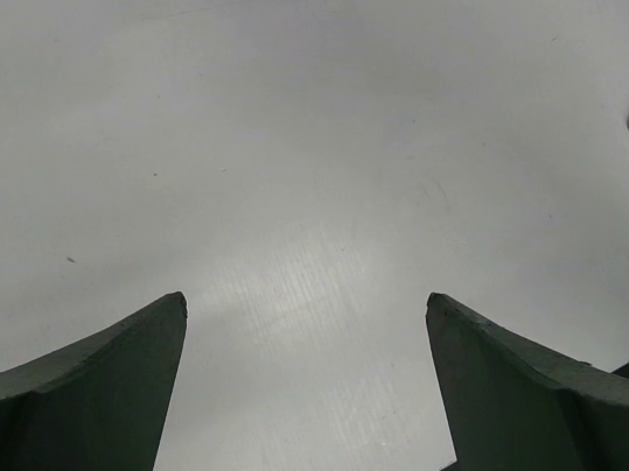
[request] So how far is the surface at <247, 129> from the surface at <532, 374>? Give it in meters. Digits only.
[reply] 0.338
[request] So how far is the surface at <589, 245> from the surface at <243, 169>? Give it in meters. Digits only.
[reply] 0.359
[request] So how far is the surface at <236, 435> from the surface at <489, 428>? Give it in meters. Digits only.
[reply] 0.292
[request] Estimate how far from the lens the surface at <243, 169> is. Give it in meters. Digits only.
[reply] 0.379
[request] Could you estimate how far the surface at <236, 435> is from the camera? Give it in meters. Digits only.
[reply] 0.347
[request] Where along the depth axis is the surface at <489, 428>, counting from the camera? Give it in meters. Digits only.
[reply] 0.097
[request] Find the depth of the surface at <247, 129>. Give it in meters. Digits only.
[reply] 0.386
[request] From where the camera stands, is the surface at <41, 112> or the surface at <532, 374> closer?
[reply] surface at <532, 374>
